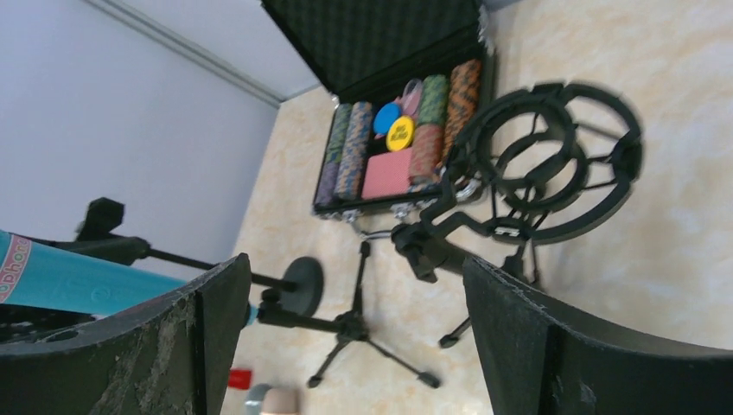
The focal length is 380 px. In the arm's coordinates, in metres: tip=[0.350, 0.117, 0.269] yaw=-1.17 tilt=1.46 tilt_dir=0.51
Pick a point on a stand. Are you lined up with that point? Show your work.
Stand: at (349, 328)
Spot straight below the gripper: (579, 349)
Error right in the picture ≈ -0.233 m
Error up in the picture ≈ 0.052 m
Picture right, in the arm's axes = (cos(yaw), sin(yaw)) = (cos(-1.17), sin(-1.17)) = (0.390, -0.921)
Picture up, in the arm's axes = (-sin(yaw), cos(yaw)) = (0.921, 0.390)
Move = error right * picture right + error up * picture up = -0.233 * (0.390, -0.921) + 0.052 * (0.921, 0.390) = (-0.043, 0.235) m
Goal = tip + move = (0.350, 0.117) + (-0.043, 0.235) = (0.307, 0.352) m
Distance to move = sqrt((-0.043)^2 + 0.235^2) = 0.239 m
Lined up (within 0.02 m)? 0.239 >= 0.02, so no
